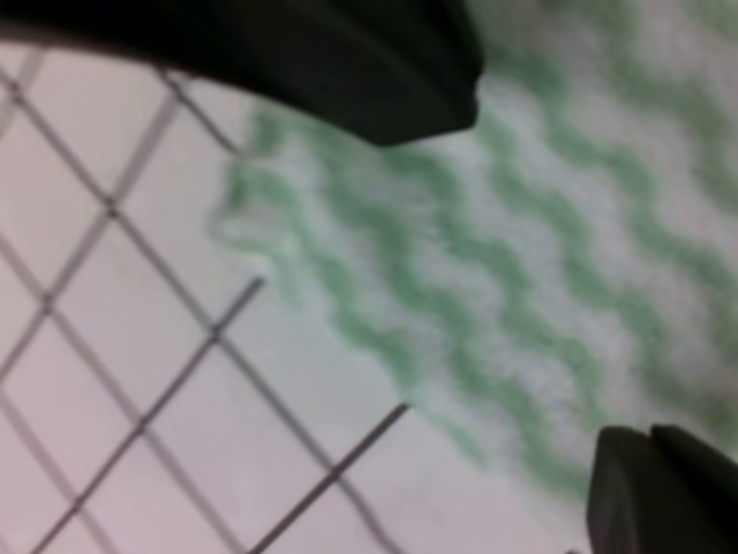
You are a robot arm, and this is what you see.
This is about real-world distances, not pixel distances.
How much is the distance from the spot at pixel (360, 450) to the spot at pixel (406, 525)?
Just about 2.1 centimeters.
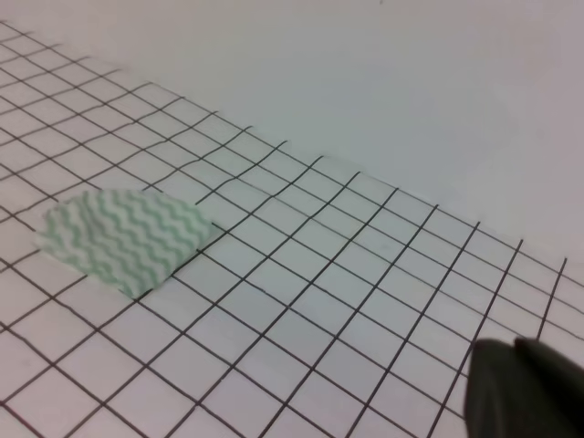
How much is the distance from the spot at pixel (255, 123) to the spot at pixel (411, 130)?
Just about 19.6 centimeters.
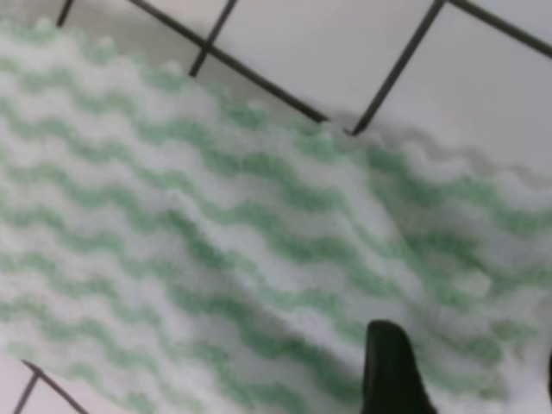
How much is the distance from the spot at pixel (435, 40) to the spot at pixel (44, 383)?
Just about 16.2 centimeters.
